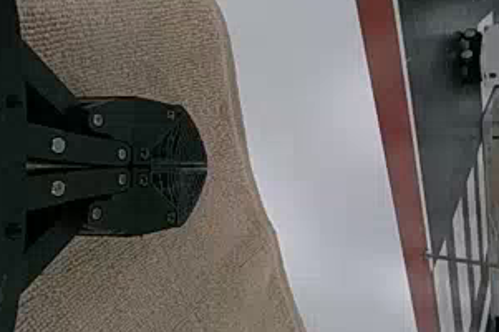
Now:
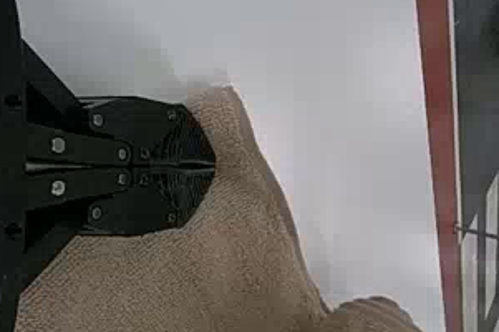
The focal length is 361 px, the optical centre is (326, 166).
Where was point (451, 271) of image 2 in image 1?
[426, 299]
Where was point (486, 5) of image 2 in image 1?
[433, 43]
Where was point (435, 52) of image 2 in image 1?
[390, 87]
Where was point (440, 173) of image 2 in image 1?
[405, 202]
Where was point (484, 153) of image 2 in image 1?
[446, 180]
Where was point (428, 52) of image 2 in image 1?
[384, 88]
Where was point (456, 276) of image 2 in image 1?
[431, 304]
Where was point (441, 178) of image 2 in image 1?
[407, 207]
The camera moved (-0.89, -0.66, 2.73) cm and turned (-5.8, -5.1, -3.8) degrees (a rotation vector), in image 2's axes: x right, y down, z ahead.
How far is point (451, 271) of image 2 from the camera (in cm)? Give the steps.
Same point in image 1: (426, 299)
Lens distortion: small
Corrected for the turn = (426, 299) rotated by (5.8, 5.1, 3.8) degrees = (450, 269)
Disparity in y = 269 - 271 = -2 px, too small to triangulate
Depth ≈ 329.1 cm
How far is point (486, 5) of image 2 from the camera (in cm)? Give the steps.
Same point in image 1: (433, 43)
Lens distortion: small
Corrected for the turn = (433, 43) rotated by (5.8, 5.1, 3.8) degrees = (484, 5)
Disparity in x = 484 - 486 = -2 px, too small to triangulate
Depth ≈ 307.2 cm
